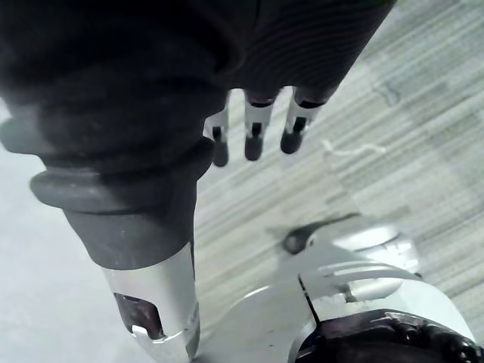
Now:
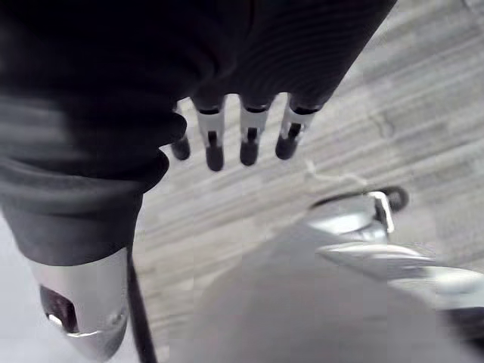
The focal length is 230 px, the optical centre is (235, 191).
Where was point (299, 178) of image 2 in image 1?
[319, 158]
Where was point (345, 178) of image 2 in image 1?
[364, 149]
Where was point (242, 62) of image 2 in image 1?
on the gripper
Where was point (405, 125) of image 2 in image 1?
[409, 90]
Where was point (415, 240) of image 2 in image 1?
[444, 196]
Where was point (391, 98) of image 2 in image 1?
[390, 69]
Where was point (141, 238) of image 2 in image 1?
hidden
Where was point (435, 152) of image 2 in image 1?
[442, 110]
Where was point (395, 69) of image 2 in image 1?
[388, 42]
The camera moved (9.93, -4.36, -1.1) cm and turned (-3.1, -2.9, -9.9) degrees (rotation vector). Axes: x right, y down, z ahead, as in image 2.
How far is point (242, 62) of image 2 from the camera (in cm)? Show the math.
Match in image 1: it moves with the camera, so can't triangulate
Depth by eye ≈ 6.6 cm
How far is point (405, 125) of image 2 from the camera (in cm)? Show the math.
Match in image 1: (409, 90)
Lens distortion: small
Without the rotation = (409, 90) rotated by (3.1, 2.9, 9.9) degrees = (450, 105)
Parallax in x = 450 − 405 = 45 px
Pixels from centre = 450 − 235 = 215 px
Depth = (focal length × move right − pixels from centre × move ahead) / parallax = (230 × 9.93 − 215 × (-1.1)) / 45 = (2283.9 − (-236.5)) / 45 = 2520.4 / 45 = 56.0 cm
